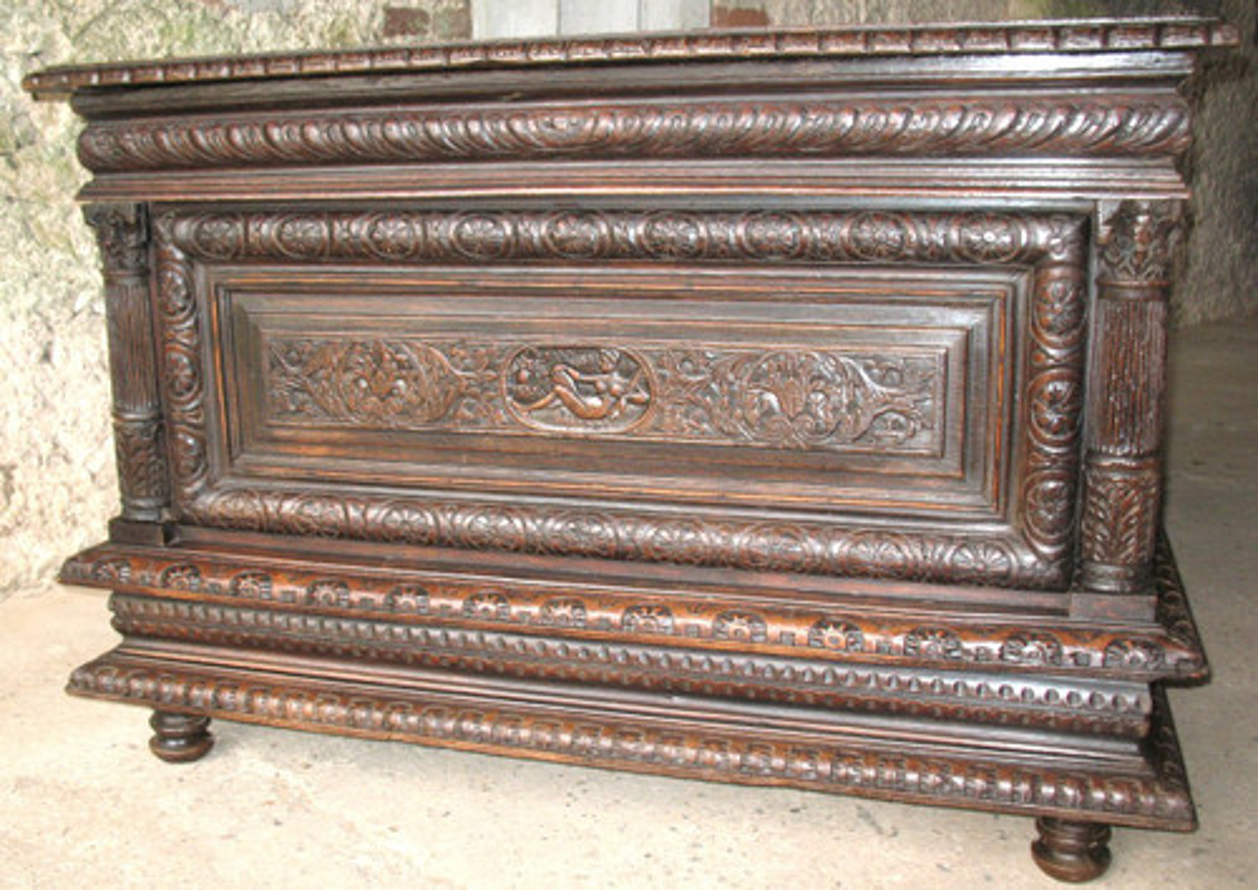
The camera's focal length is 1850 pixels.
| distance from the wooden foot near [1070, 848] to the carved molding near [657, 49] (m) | 0.99 |
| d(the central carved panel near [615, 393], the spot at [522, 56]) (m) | 0.40 |
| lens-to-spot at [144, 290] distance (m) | 2.26 |
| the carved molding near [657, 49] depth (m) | 1.96 |
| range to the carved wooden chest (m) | 2.14 |
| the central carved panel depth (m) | 2.15 |
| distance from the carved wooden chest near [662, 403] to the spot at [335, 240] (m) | 0.43 |
